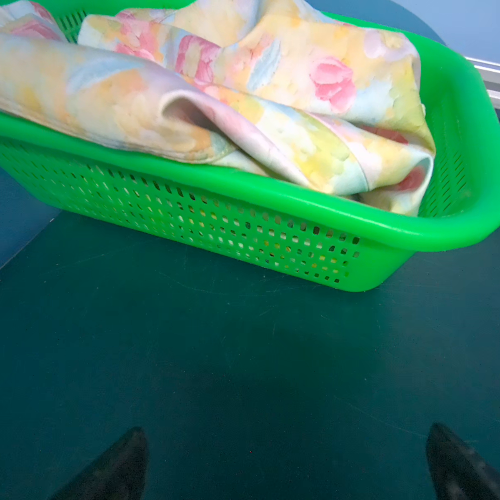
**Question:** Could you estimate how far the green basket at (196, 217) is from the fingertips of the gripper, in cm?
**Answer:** about 12cm

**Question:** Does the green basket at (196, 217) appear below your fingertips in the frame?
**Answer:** no

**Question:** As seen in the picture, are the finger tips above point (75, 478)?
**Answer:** yes

